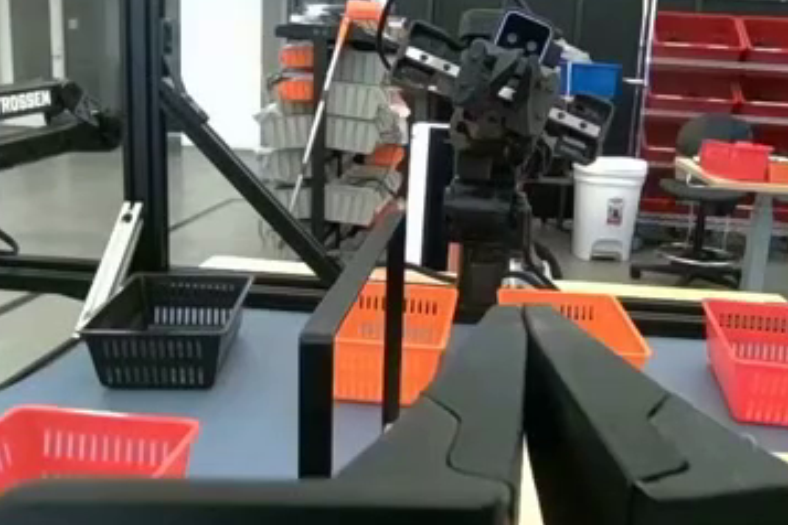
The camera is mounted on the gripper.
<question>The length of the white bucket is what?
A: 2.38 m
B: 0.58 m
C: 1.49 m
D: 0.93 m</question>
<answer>B</answer>
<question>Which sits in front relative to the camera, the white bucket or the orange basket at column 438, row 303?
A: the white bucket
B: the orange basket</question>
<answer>B</answer>
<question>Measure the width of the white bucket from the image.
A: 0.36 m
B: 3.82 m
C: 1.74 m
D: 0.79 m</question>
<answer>A</answer>
